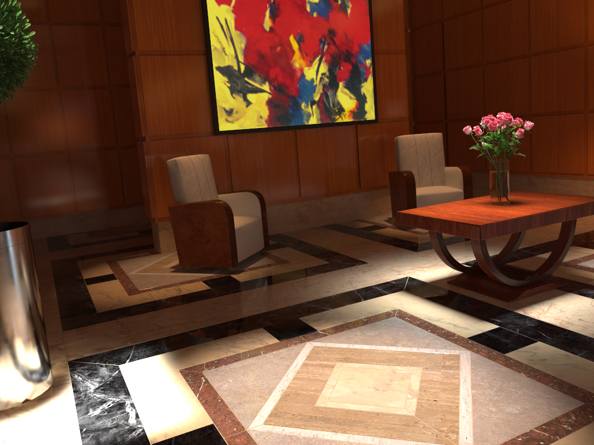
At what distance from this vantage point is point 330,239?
5.21 m

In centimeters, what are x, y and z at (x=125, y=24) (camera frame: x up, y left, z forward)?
(171, 165, 494)

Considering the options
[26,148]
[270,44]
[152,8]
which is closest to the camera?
[152,8]

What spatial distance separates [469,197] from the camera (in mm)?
5451

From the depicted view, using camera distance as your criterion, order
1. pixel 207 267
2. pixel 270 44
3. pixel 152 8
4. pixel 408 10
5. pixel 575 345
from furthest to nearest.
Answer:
pixel 408 10 → pixel 270 44 → pixel 152 8 → pixel 207 267 → pixel 575 345

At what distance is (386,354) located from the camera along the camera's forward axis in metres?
2.51

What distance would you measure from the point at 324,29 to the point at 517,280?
11.7 feet

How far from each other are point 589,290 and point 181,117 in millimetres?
3747

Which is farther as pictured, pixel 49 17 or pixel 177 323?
pixel 49 17

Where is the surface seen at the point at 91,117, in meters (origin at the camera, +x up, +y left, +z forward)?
(1.10, 2.67, 6.70)

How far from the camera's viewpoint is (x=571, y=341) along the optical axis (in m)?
2.50

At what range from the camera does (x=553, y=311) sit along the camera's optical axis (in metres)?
2.89

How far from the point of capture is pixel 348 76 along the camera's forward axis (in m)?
5.81

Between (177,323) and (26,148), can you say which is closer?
(177,323)

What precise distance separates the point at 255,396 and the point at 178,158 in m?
2.63

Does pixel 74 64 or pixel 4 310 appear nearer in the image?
pixel 4 310

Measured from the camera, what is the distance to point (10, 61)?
2.23 meters

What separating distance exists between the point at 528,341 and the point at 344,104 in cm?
379

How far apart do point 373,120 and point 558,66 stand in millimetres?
2629

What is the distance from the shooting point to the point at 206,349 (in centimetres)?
274

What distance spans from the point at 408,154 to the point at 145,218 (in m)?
3.72

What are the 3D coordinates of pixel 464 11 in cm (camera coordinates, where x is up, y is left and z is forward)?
(290, -254, 781)

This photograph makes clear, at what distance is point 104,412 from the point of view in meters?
2.18
